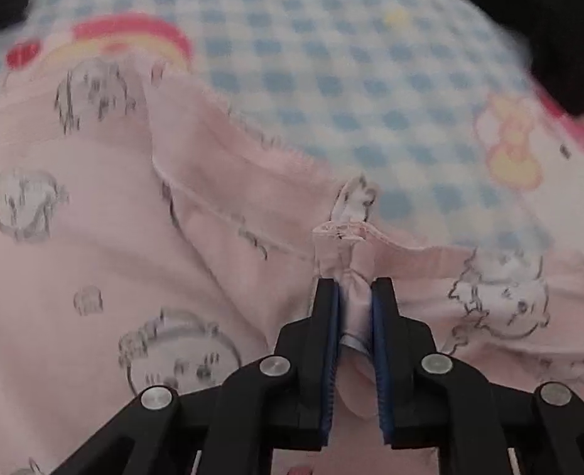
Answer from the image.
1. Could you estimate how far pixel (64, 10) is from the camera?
about 22.0cm
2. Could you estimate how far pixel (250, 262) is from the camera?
about 14.2cm
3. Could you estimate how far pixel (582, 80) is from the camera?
about 24.6cm
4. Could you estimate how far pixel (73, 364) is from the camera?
about 12.8cm
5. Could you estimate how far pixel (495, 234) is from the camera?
about 18.8cm
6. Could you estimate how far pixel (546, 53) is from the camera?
about 25.2cm
